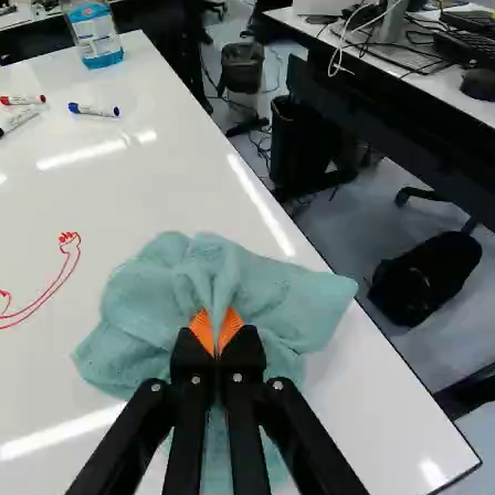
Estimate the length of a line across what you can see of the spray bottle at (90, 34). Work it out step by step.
Actual size ≈ 9.6 cm
Endpoints: (76, 39), (113, 27)
Apparent size = √((113 − 76)² + (39 − 27)²) = 39 px
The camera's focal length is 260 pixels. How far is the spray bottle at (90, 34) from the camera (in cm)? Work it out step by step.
Depth = focal length × actual size ÷ apparent size = 260 × 9.6 ÷ 39 = 64.0 cm
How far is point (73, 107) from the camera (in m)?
0.534
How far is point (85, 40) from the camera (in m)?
0.629
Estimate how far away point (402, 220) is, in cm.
131.0
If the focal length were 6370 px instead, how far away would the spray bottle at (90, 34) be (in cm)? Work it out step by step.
Depth = focal length × actual size ÷ apparent size = 6370 × 9.6 ÷ 39 = 1568.0 cm
